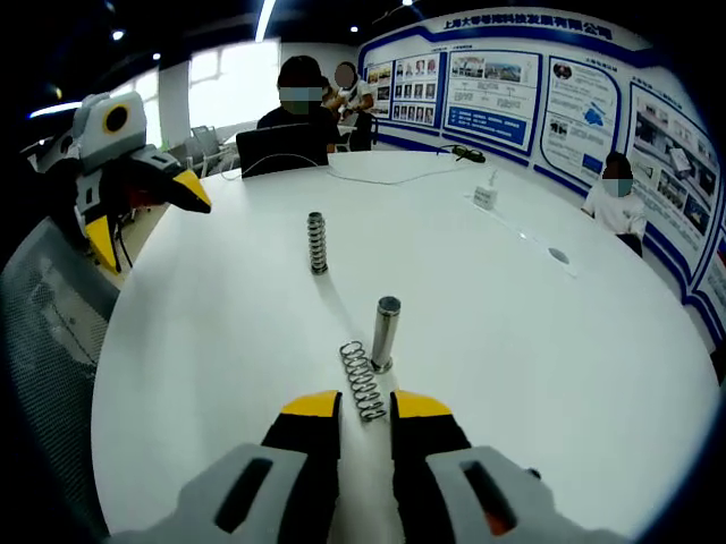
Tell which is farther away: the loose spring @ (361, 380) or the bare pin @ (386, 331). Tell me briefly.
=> the loose spring
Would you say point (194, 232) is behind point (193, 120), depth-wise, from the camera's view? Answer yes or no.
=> No
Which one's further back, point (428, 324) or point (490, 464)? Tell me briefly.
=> Point (428, 324) is more distant.
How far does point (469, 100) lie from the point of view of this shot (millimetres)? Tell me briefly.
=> 1790 mm, roughly.
